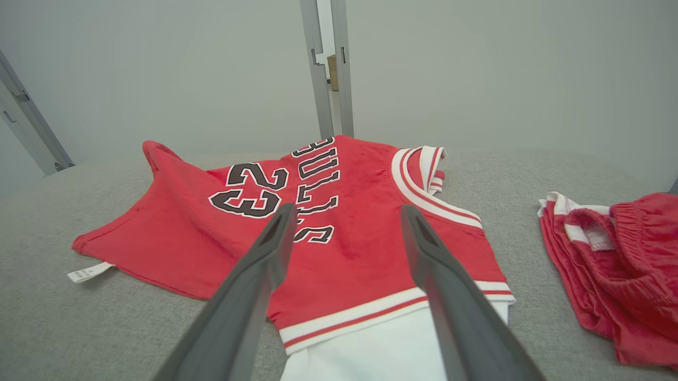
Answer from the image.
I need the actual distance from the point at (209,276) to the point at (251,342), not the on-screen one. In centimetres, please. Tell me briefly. The point at (209,276) and the point at (251,342) sit about 18.5 centimetres from each other.
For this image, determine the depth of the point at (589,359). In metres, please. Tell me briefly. In this image, the depth of the point at (589,359) is roughly 0.152 metres.
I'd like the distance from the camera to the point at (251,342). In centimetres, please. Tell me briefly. Seen from the camera, the point at (251,342) lies at a depth of 6.7 centimetres.
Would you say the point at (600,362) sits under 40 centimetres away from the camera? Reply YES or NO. YES
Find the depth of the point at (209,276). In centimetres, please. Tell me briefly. The point at (209,276) has a depth from the camera of 22.6 centimetres.
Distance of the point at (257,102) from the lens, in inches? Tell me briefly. Relative to the camera, the point at (257,102) sits at a depth of 28.6 inches.
